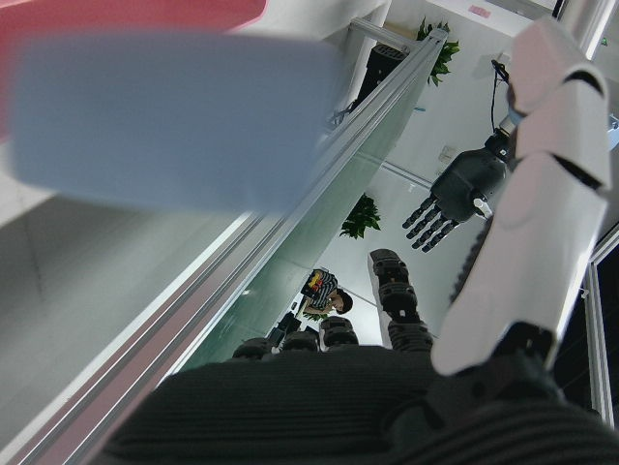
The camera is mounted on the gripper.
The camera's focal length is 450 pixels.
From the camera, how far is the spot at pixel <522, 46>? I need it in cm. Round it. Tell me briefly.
It's roughly 10 centimetres from the lens.
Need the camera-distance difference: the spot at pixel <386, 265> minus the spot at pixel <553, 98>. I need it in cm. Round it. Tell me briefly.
Around 14 centimetres, I think.
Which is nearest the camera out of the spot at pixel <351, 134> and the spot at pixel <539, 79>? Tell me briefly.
That's the spot at pixel <539, 79>.
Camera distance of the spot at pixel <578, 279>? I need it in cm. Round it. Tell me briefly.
7 centimetres or so.
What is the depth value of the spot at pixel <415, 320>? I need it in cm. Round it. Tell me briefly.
Around 20 centimetres.
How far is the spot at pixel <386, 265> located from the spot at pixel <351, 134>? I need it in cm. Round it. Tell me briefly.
Close to 44 centimetres.
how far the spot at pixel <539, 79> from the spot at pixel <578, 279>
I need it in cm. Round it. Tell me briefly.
Straight line: 4 centimetres.
